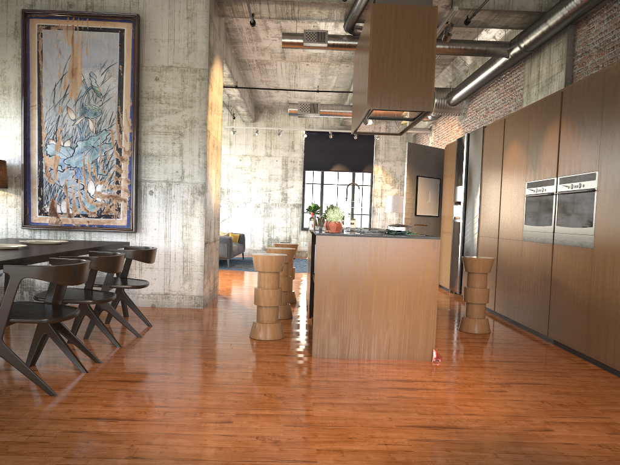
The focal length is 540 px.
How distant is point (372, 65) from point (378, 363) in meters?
2.94

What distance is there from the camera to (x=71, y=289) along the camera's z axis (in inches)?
214

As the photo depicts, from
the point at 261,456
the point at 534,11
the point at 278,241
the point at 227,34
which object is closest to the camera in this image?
the point at 261,456

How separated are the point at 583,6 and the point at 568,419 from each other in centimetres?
547

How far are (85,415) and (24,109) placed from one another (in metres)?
5.66

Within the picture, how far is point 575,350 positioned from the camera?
5.92 m

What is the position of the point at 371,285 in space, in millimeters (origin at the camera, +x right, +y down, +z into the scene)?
(616, 358, 5383)

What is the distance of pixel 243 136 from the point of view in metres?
18.9

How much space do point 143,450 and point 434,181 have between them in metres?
10.4

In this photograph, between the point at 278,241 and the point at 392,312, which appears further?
the point at 278,241

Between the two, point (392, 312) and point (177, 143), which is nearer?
point (392, 312)

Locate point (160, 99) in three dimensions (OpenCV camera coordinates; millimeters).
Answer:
(-2171, -2185, 7805)

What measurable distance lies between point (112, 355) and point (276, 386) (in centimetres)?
184

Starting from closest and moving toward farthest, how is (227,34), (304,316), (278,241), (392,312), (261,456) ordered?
1. (261,456)
2. (392,312)
3. (304,316)
4. (227,34)
5. (278,241)

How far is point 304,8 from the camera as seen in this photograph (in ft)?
27.5

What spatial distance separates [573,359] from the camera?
568 centimetres

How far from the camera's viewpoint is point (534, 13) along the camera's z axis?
825 cm

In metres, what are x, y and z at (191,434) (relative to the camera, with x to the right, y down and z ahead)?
(-0.76, 1.18, 3.44)

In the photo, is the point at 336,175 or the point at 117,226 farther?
the point at 336,175

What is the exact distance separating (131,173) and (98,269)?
10.6 feet

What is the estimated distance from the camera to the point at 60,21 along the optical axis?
7653mm

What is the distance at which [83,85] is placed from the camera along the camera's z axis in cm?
771

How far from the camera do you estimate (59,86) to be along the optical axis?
7705 mm
